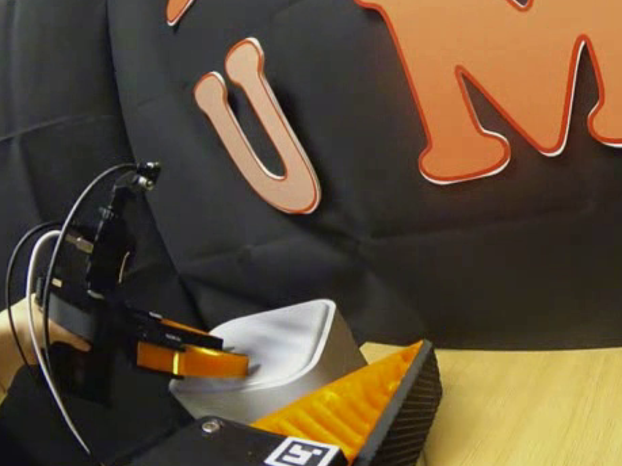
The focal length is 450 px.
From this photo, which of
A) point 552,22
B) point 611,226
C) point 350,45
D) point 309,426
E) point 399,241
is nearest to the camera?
point 309,426

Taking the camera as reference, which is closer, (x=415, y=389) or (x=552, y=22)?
(x=415, y=389)

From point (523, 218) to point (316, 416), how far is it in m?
0.446

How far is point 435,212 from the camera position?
0.556 meters

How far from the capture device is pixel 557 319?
53.5 cm

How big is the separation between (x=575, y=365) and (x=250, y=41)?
82.0cm

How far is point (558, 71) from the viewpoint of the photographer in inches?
13.56

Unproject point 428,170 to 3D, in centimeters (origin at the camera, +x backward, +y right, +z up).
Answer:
(-52.3, 14.6, 8.9)

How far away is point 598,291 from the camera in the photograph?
0.469 m

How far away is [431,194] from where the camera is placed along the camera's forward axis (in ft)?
1.784

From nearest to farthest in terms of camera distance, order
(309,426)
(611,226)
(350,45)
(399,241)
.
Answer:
(309,426)
(611,226)
(350,45)
(399,241)

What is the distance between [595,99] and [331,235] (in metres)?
0.474

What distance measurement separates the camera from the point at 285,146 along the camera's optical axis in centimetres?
66.9

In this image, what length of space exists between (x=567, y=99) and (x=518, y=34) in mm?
93

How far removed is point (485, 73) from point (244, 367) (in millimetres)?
431

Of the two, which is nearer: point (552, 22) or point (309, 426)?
point (309, 426)

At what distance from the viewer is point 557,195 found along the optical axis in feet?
1.405

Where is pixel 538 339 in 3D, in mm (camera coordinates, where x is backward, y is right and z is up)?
(-580, 321, -195)

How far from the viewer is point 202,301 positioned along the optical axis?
44.30 inches

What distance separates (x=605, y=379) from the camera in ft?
1.959

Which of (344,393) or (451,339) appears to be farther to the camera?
(451,339)

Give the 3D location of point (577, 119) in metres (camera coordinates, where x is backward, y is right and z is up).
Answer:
(-0.362, 0.263, 0.129)

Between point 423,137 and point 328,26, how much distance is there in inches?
8.26
